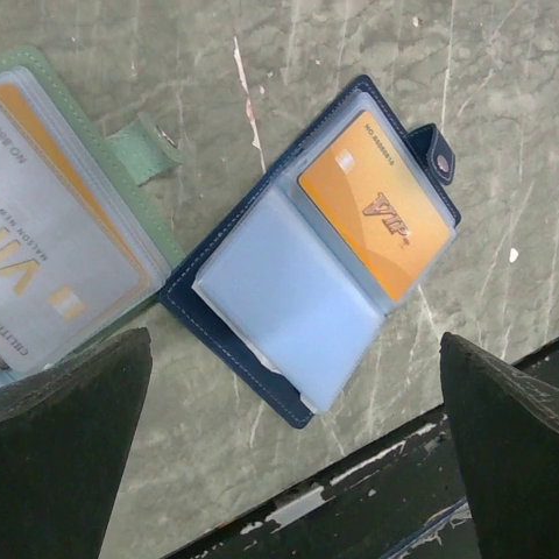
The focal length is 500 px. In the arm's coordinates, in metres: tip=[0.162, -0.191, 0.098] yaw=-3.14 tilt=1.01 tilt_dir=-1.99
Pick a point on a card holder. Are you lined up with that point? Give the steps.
Card holder: pixel (280, 250)
Spot straight below the gripper: (197, 321)
Error right in the picture ≈ 0.036 m
Error up in the picture ≈ 0.031 m
Picture right, in the arm's axes = (cos(yaw), sin(yaw)) = (cos(-3.14), sin(-3.14)) = (-1.000, -0.002)
Picture up, in the arm's axes = (-sin(yaw), cos(yaw)) = (0.002, -1.000)
Move = error right * picture right + error up * picture up = 0.036 * (-1.000, -0.002) + 0.031 * (0.002, -1.000) = (-0.036, -0.031) m
Goal = tip + move = (0.162, -0.191) + (-0.036, -0.031) = (0.126, -0.222) m
Distance to move = sqrt((-0.036)^2 + (-0.031)^2) = 0.048 m
Lined up (within 0.02 m)? 0.048 >= 0.02, so no
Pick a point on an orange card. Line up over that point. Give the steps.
Orange card: pixel (361, 186)
Spot straight below the gripper: (197, 321)
Error right in the picture ≈ 0.080 m
Error up in the picture ≈ 0.065 m
Picture right, in the arm's axes = (cos(yaw), sin(yaw)) = (cos(-3.14), sin(-3.14)) = (-1.000, -0.002)
Picture up, in the arm's axes = (-sin(yaw), cos(yaw)) = (0.002, -1.000)
Move = error right * picture right + error up * picture up = 0.080 * (-1.000, -0.002) + 0.065 * (0.002, -1.000) = (-0.080, -0.065) m
Goal = tip + move = (0.162, -0.191) + (-0.080, -0.065) = (0.082, -0.256) m
Distance to move = sqrt((-0.080)^2 + (-0.065)^2) = 0.103 m
Lined up to begin with (within 0.02 m)? 0.103 >= 0.02, so no
